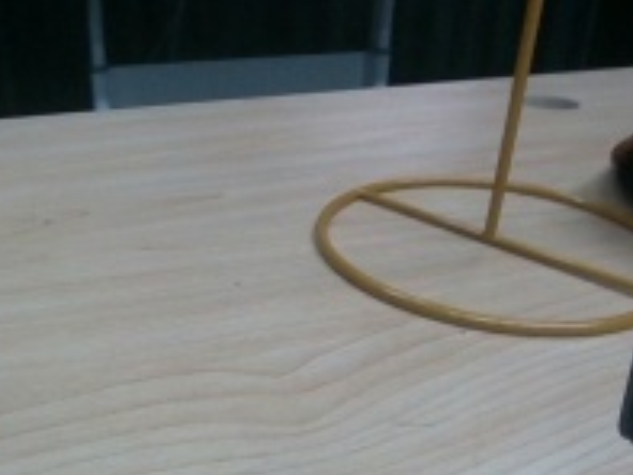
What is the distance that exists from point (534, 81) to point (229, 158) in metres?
0.35

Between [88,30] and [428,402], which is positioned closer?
[428,402]

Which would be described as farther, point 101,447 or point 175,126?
point 175,126

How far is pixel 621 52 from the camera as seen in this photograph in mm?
1615

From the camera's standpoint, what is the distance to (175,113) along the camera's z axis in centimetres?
53.7

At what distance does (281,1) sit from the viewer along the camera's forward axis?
2.00 m

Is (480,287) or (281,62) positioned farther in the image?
(281,62)

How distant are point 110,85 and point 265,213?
150.1 cm

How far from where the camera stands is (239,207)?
36.6 centimetres

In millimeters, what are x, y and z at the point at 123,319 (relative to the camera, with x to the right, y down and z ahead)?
(-73, 31, 258)

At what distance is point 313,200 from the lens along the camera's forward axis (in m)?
0.38

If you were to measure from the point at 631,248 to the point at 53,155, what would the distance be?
333 millimetres

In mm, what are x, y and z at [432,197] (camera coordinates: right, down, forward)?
(60, -21, 387)

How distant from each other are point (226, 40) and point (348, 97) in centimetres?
147.9

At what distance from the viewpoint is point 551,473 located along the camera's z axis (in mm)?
197

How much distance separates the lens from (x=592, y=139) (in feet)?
1.67

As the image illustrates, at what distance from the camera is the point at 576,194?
0.41 meters

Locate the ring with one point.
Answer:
(496,255)
